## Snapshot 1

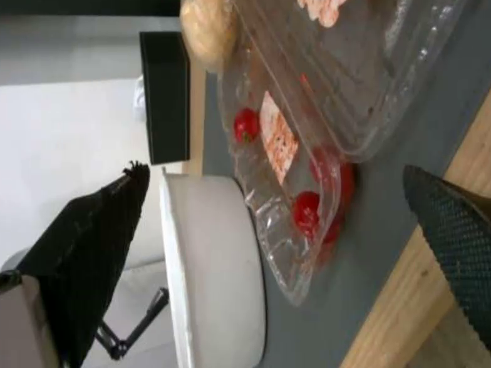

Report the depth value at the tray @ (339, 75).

Roughly 18.2 centimeters

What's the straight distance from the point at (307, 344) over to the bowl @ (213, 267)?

Roughly 10.3 centimeters

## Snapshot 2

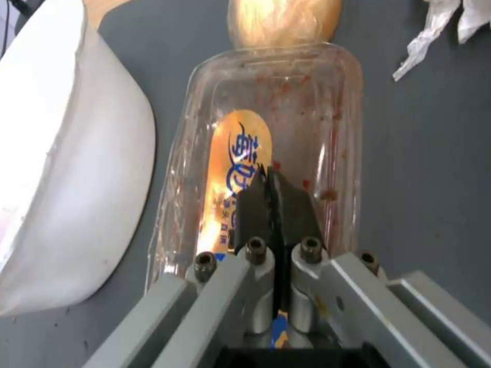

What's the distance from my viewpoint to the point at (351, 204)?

Roughly 14.2 centimeters

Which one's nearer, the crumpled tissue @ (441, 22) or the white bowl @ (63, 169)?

The crumpled tissue

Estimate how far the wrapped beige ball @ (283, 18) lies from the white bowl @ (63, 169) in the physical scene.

Roughly 15.6 centimeters

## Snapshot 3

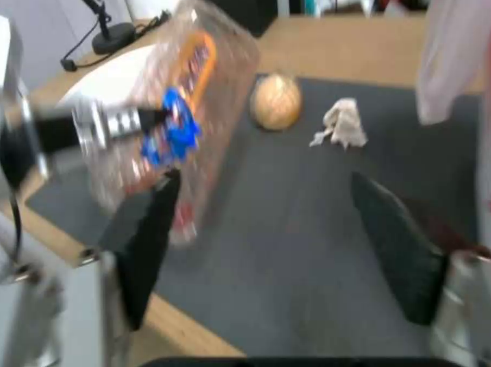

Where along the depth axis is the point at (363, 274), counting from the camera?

Roughly 27.1 centimeters

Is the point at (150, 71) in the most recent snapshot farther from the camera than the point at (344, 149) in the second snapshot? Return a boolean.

True

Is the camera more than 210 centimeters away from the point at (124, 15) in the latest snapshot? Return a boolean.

False

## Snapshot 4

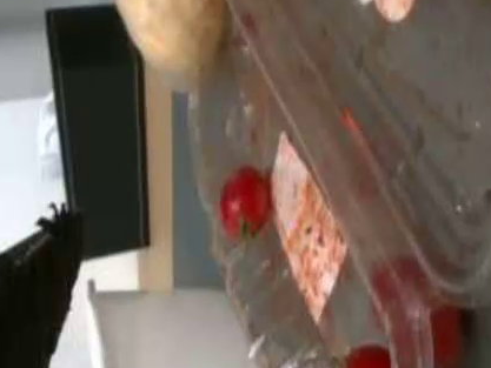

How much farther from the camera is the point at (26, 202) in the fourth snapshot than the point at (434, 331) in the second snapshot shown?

74.9 centimeters

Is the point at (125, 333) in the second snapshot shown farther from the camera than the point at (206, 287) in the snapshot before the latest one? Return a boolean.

False

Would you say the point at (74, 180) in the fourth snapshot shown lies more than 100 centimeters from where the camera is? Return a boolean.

False

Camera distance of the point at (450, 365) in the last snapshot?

Roughly 16.2 centimeters

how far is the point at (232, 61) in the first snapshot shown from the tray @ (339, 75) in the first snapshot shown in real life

Roughly 18.4 centimeters

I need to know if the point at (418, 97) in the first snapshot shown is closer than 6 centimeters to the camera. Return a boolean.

False

